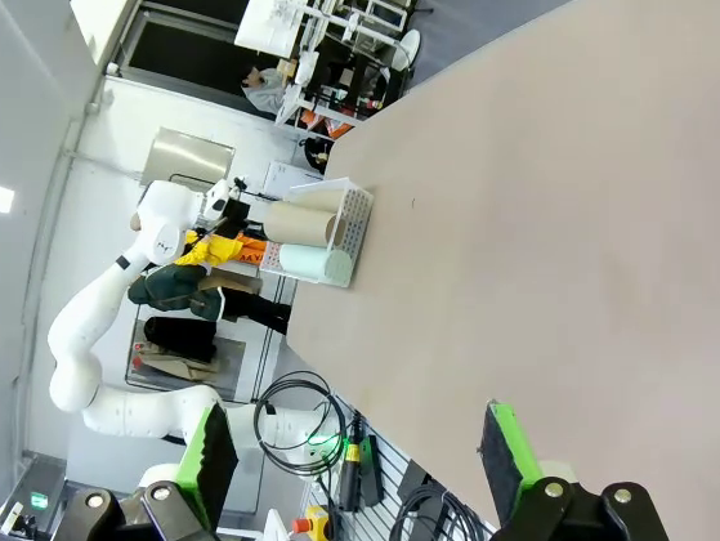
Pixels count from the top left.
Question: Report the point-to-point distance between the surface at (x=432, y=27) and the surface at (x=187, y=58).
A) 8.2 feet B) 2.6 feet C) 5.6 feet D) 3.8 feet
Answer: A)

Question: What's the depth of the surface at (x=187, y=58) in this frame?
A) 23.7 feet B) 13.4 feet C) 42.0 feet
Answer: B)

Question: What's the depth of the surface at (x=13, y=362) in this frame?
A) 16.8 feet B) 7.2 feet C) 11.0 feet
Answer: C)

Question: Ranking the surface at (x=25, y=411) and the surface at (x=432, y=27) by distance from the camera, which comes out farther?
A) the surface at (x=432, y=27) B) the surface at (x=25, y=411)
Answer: B)

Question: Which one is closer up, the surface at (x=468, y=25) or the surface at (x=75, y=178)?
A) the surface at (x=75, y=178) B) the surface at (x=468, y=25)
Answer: B)

